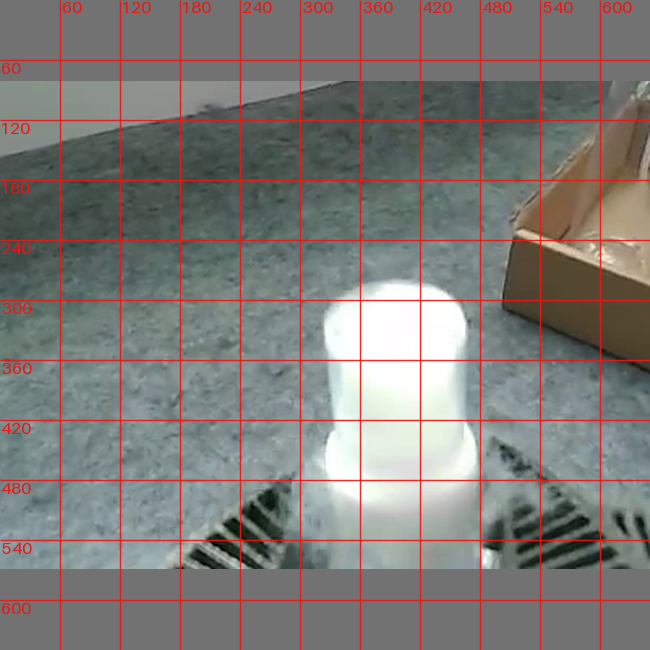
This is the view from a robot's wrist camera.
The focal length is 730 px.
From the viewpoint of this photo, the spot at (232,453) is 261 millimetres away.
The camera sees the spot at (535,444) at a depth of 260 millimetres.
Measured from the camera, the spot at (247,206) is 372 millimetres away.
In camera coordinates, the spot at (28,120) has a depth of 404 millimetres.
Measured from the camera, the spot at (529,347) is 297 millimetres away.
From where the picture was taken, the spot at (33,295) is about 325 millimetres away.
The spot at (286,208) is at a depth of 371 millimetres.
